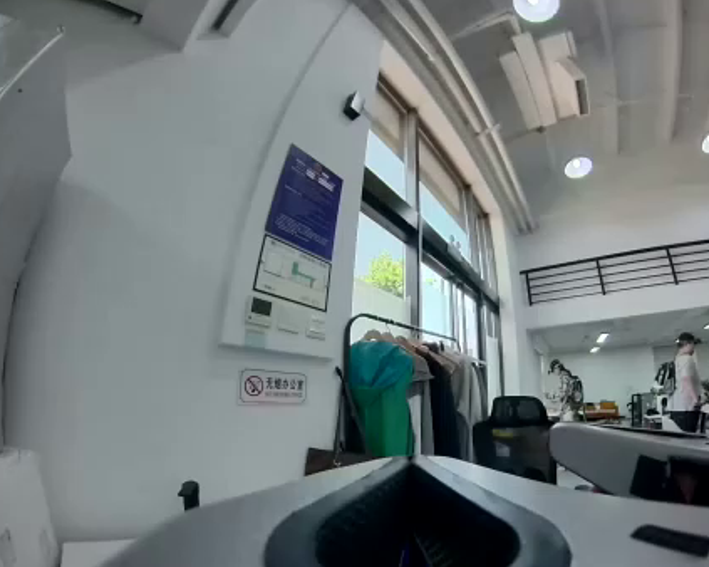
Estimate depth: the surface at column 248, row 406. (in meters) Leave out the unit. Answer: 0.73
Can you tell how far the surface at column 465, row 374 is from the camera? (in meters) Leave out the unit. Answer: 1.21
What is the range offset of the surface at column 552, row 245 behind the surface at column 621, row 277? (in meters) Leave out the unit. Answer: 1.21
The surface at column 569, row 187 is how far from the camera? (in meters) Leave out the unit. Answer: 4.48
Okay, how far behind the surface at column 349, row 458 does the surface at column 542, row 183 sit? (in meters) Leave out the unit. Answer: 3.96
